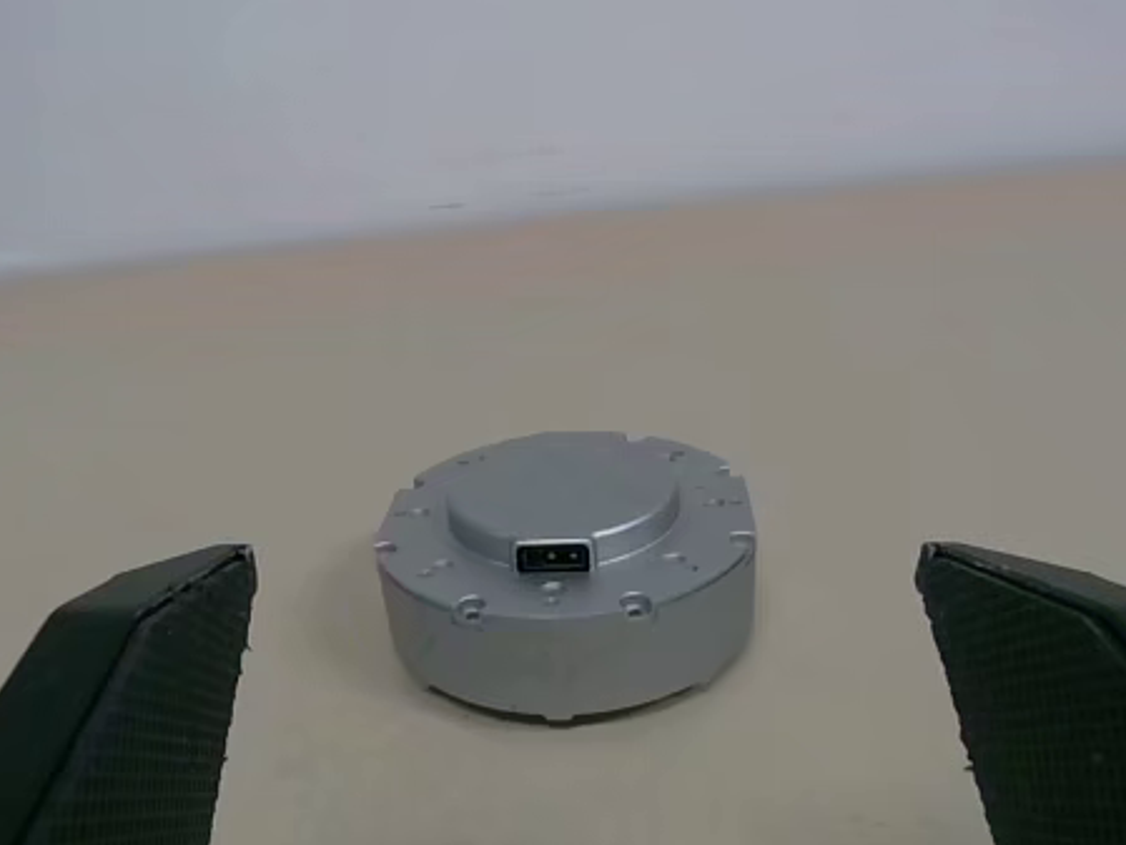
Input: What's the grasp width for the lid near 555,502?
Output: Roughly 8.2 cm
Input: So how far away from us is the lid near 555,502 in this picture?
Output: Roughly 22.0 cm
